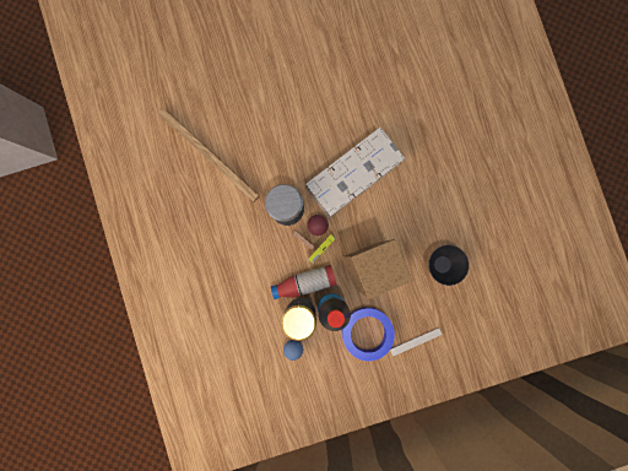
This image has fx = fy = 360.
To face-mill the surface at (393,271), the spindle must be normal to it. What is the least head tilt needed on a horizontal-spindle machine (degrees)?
90
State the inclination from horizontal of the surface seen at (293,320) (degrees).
0
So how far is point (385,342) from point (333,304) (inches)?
7
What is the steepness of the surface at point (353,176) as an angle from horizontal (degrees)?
0
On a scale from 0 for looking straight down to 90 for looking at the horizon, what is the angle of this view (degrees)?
3
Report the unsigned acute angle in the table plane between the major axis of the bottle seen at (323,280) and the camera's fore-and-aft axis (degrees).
72
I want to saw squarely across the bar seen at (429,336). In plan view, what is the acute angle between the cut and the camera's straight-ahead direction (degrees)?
23
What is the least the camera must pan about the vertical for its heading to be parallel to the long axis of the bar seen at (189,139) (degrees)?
49
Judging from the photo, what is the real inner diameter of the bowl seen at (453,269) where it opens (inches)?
3
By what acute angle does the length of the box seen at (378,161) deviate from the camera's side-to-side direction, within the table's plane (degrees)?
38
